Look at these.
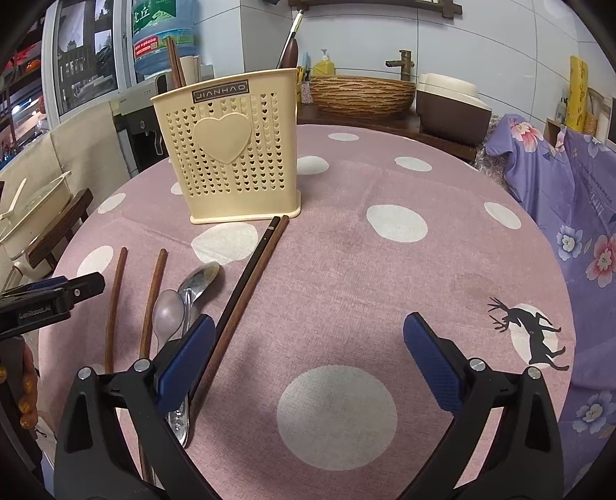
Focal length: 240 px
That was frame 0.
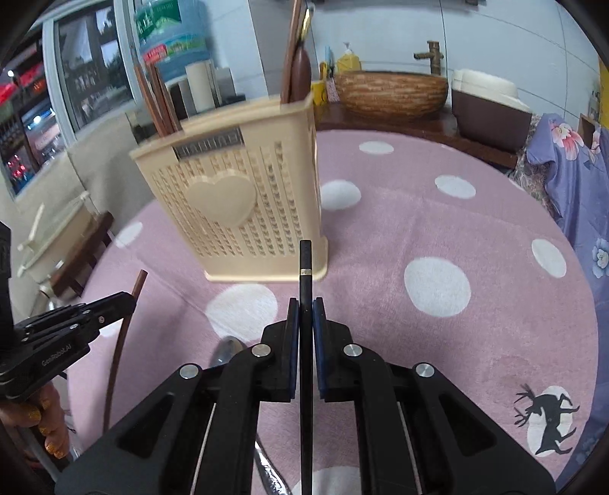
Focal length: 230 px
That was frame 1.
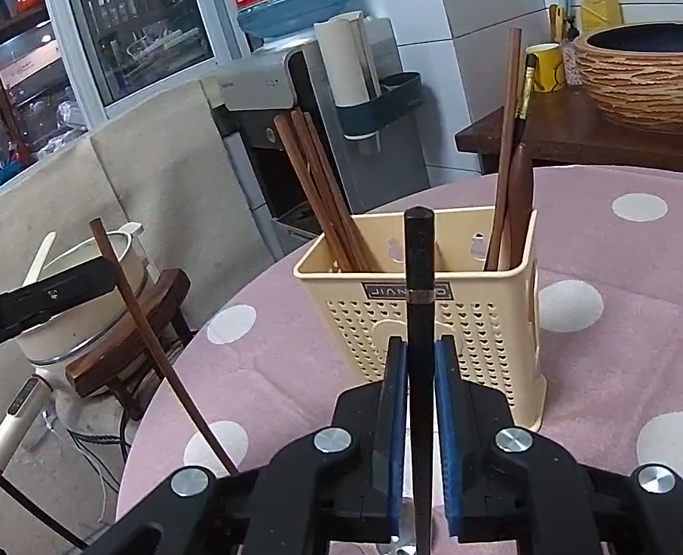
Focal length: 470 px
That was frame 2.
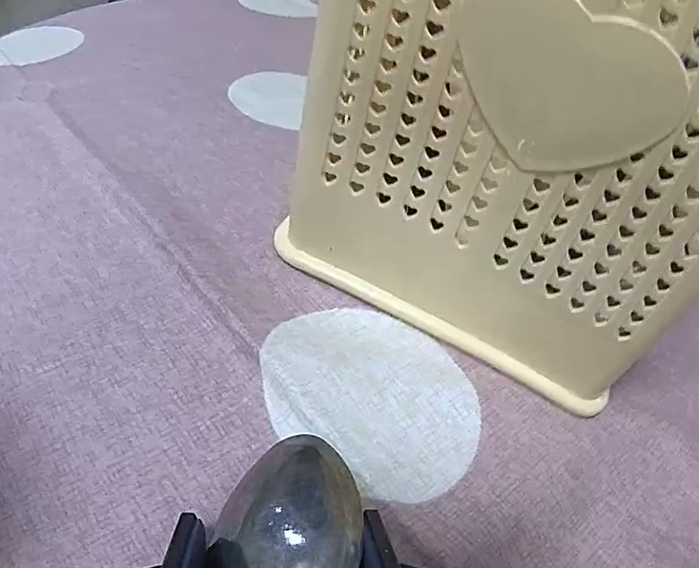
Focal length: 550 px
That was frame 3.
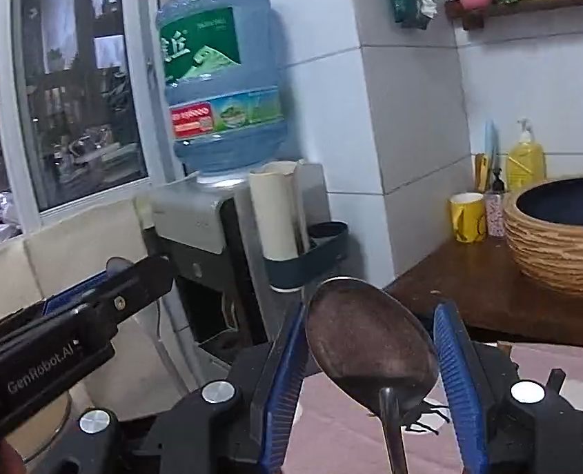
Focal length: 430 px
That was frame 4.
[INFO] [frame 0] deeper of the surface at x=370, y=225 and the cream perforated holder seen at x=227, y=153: surface at x=370, y=225
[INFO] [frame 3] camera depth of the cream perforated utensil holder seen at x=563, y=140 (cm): 12.7
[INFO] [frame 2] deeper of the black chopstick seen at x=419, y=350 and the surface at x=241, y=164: surface at x=241, y=164
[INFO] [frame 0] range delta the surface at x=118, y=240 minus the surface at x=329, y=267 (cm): 4.2
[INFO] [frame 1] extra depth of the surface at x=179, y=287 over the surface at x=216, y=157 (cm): 10.2
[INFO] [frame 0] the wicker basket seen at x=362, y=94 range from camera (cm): 57.5
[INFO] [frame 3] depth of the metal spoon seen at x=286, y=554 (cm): 10.0
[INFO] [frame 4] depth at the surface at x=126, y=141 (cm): 103.1
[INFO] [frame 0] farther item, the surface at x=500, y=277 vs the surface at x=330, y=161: surface at x=330, y=161
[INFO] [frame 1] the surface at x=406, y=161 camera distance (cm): 37.1
